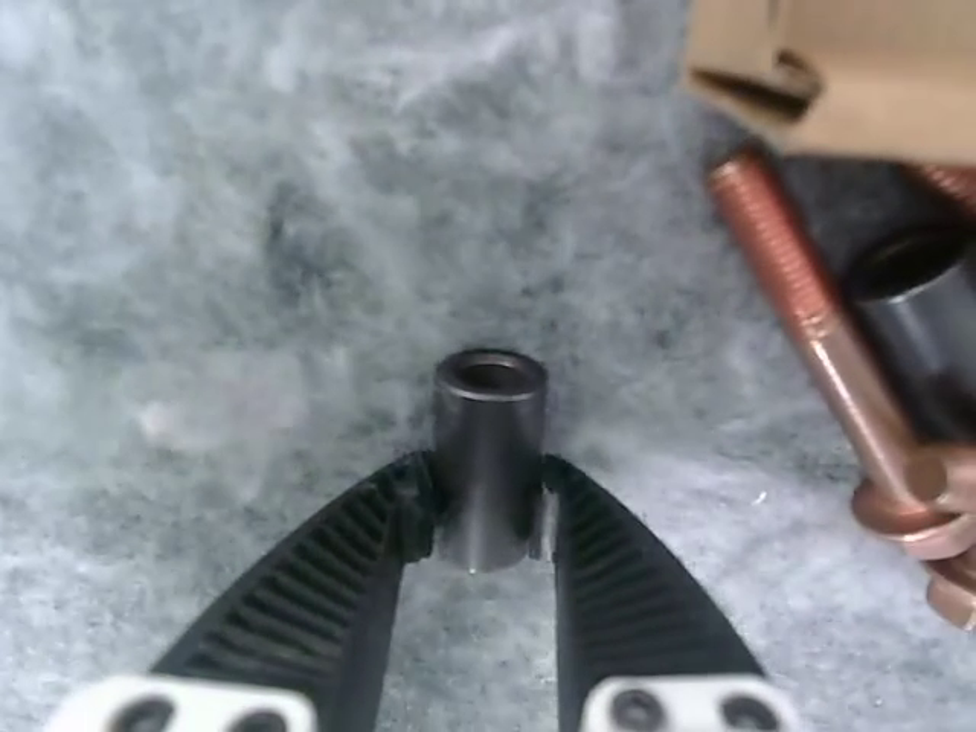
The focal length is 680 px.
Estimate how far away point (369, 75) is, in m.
0.11
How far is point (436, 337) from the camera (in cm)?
12.4
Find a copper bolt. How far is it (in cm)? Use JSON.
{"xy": [809, 343], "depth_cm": 11.0}
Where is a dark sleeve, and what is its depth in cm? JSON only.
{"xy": [488, 452], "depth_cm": 11.2}
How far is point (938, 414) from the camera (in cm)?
10.9
